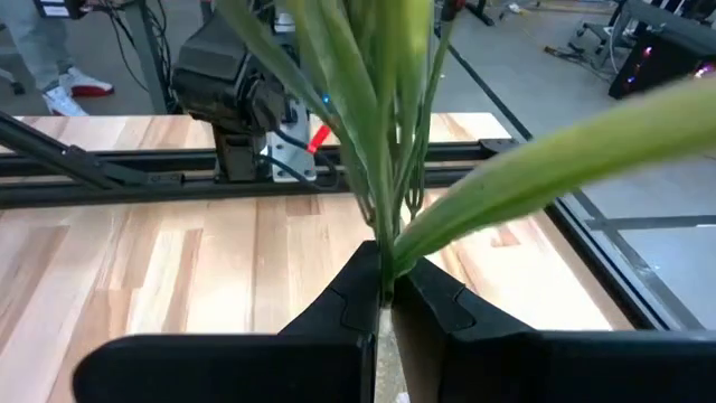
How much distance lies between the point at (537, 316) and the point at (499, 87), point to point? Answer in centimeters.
264.8 centimeters
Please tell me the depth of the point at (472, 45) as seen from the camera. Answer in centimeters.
325.8 centimeters
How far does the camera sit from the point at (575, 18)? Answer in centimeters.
399.2 centimeters
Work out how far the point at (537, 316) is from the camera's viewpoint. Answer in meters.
0.339 meters
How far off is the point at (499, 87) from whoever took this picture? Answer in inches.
104.8 inches
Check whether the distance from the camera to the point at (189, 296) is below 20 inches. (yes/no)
yes
